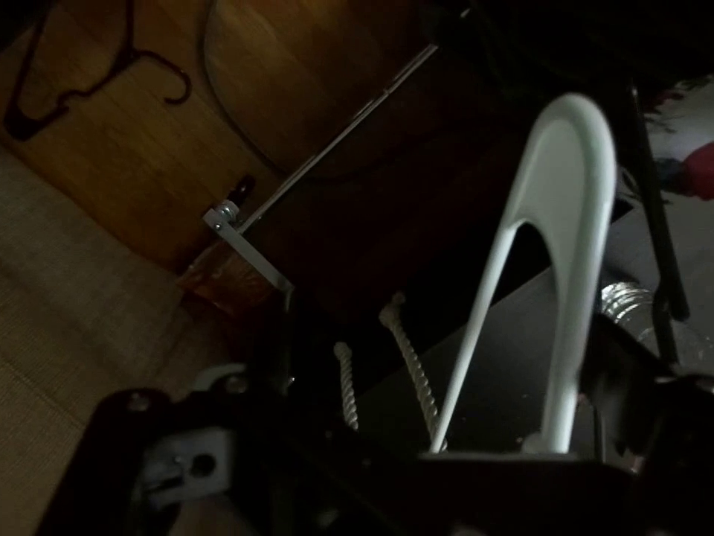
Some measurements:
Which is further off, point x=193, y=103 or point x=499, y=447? Point x=193, y=103.
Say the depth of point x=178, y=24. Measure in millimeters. 776 mm.
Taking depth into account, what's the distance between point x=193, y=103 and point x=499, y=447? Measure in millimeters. 640 mm.
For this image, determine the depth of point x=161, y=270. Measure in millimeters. 912 mm.
